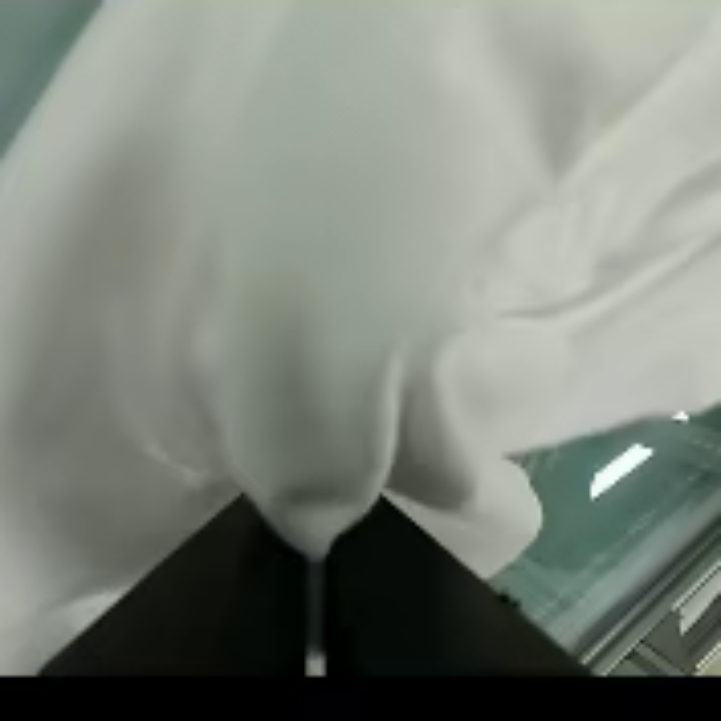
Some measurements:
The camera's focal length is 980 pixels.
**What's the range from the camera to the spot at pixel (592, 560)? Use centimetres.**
42 centimetres

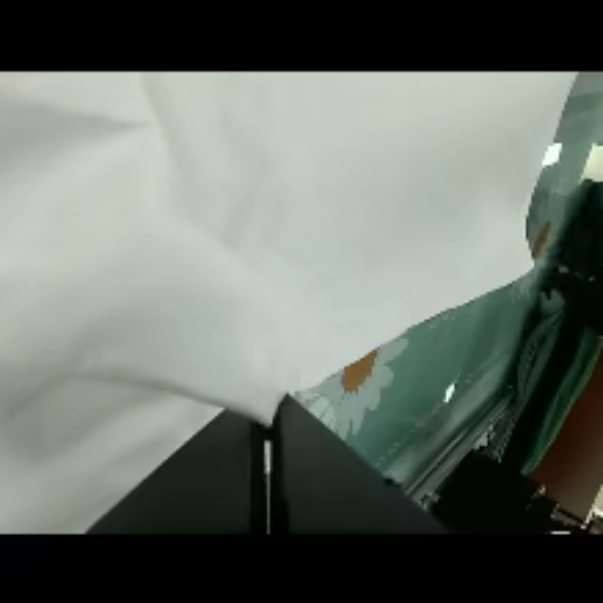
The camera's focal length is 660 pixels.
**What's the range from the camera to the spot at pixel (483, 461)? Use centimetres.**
62 centimetres

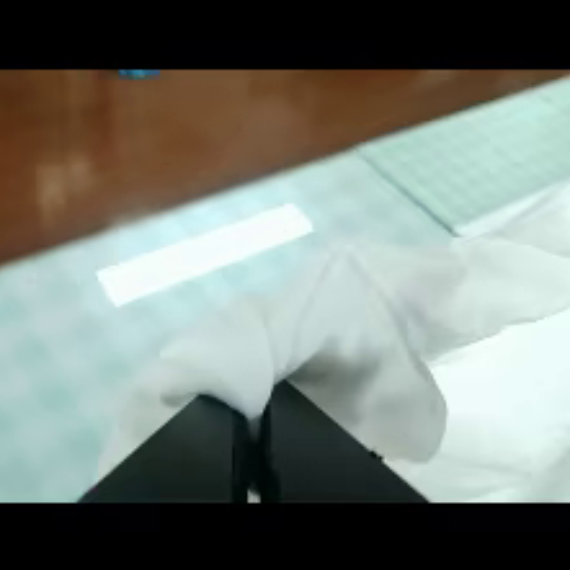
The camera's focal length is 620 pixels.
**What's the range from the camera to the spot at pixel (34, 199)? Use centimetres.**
96 centimetres

